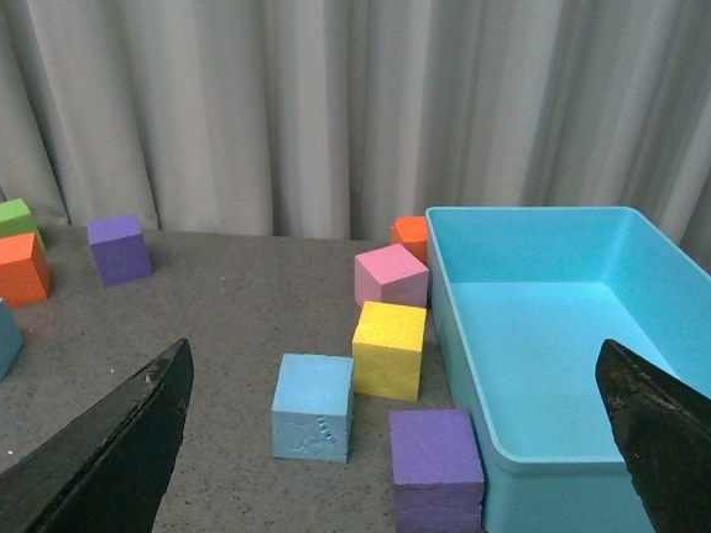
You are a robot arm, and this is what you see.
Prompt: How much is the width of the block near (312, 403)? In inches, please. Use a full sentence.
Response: To grasp the block near (312, 403), the gripper must open about 2.3 inches.

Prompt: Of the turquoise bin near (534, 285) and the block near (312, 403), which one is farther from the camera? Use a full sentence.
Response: Between the block near (312, 403) and the turquoise bin near (534, 285), the greater distance from the camera belongs to the turquoise bin.

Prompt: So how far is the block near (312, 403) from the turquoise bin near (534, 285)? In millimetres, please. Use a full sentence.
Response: distance from the block near (312, 403) to the turquoise bin near (534, 285) is roughly 350 millimetres

